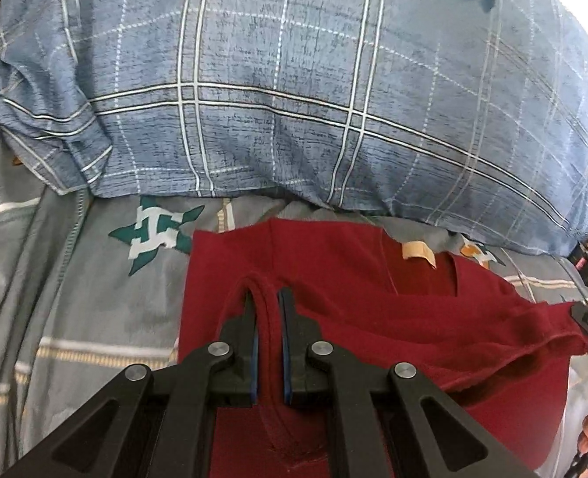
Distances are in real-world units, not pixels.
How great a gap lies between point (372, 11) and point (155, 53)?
0.634ft

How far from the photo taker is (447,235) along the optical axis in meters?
0.318

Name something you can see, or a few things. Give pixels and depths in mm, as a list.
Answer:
- blue pillow (304, 71): 196 mm

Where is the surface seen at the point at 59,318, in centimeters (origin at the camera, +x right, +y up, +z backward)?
(-18.6, -6.8, -15.0)

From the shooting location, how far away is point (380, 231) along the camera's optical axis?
25.7cm

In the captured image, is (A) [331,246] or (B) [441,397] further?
(A) [331,246]

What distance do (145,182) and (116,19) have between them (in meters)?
0.176

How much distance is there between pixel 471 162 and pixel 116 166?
391 millimetres

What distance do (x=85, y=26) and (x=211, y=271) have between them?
25.6 centimetres

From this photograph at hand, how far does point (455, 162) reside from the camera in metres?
0.253

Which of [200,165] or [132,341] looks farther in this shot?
[200,165]

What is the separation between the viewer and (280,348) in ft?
0.287

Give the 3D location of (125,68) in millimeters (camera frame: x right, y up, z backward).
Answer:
(-147, 152, -170)

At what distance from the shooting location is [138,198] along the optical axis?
0.811 feet

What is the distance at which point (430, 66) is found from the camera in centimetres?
19.8

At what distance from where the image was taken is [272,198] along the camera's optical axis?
26.9cm

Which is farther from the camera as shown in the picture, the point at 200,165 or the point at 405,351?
the point at 200,165

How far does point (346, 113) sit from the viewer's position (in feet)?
0.716
